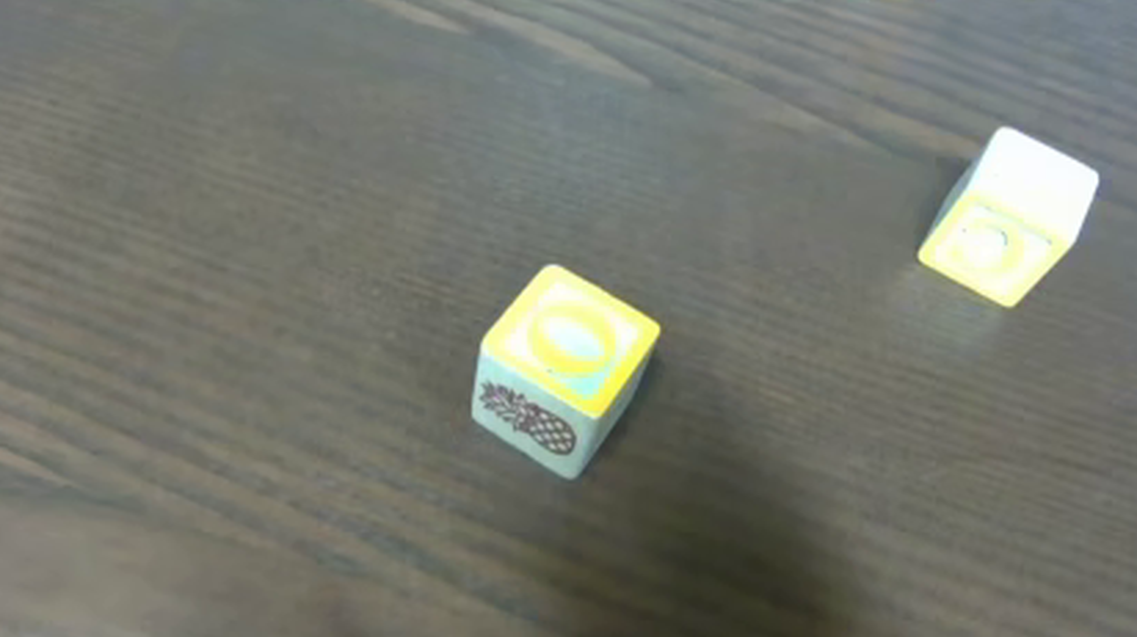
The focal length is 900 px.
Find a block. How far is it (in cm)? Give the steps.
Location: (569, 340)
Opposite edges: (509, 443), (606, 292)
Size in pixels = √((606 − 509)² + (443 − 292)²) = 179 px
Actual size ≈ 4.1 cm
Distance from the camera = focal length × actual size ÷ size in pixels = 900 × 4.1 ÷ 179 = 20.6 cm
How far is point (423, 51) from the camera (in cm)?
28.0
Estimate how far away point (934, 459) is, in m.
0.22
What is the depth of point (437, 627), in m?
0.19
